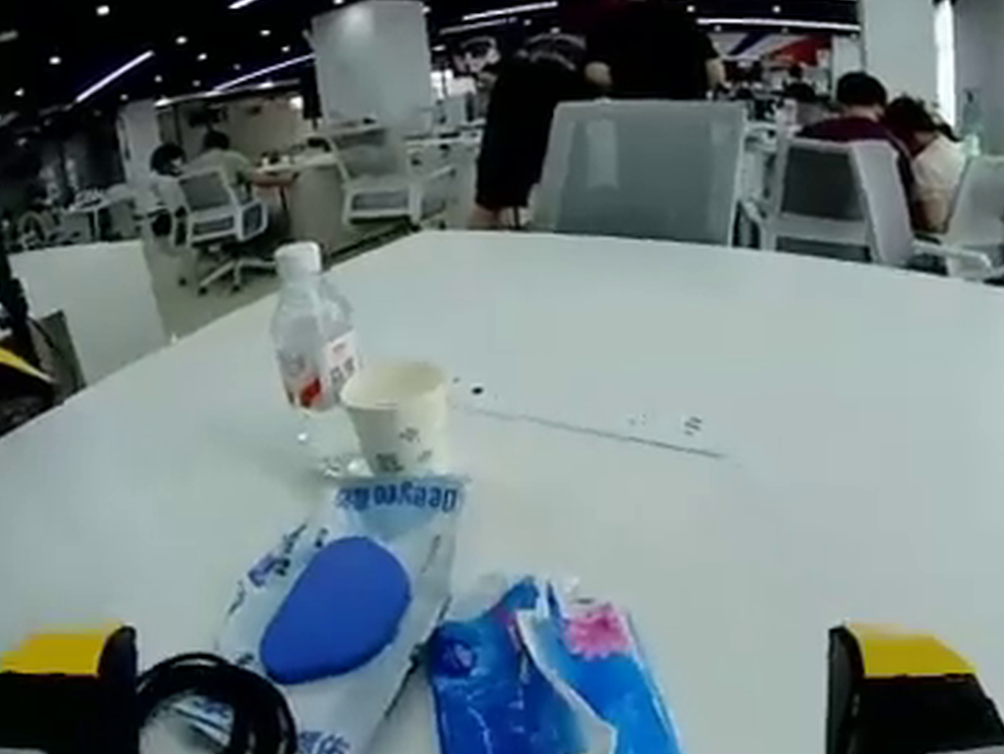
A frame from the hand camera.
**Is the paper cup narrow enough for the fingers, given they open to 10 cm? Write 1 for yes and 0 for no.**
1

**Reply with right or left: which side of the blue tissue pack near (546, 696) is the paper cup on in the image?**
left

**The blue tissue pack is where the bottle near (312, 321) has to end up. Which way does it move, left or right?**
right

